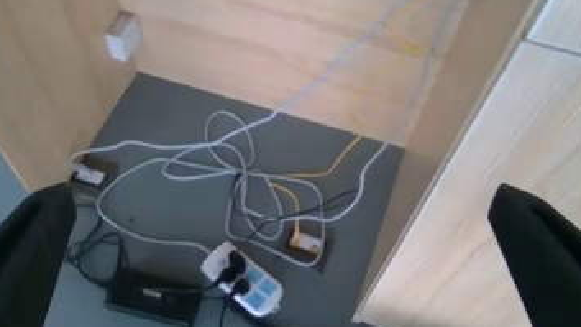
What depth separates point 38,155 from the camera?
1.02 metres

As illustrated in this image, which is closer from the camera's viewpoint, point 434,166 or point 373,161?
point 434,166

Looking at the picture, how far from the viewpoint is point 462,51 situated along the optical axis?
2.533 ft

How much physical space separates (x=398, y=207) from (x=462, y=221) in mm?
233

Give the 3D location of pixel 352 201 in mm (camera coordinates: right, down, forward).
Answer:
(126, 81, 1164)

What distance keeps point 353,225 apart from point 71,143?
0.61 meters

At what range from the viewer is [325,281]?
108.1 cm

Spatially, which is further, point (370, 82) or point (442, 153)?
point (370, 82)

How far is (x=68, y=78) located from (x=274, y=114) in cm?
45.1

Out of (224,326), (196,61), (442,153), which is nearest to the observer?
(442,153)

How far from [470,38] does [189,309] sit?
2.178 ft

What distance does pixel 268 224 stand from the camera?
1.12 metres

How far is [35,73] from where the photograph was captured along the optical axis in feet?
3.13

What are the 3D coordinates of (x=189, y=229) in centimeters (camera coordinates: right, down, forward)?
(-21.0, 13.5, 110.4)

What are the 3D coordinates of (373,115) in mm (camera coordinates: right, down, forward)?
(171, -98, 1189)

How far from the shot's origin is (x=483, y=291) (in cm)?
78.9

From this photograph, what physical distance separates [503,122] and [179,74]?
0.89 meters

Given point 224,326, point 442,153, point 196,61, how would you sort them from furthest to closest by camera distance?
point 196,61 > point 224,326 > point 442,153

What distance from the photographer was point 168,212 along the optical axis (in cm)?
111.7

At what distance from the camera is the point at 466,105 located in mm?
576

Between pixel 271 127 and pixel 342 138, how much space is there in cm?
16.0

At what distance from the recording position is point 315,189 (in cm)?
117.1
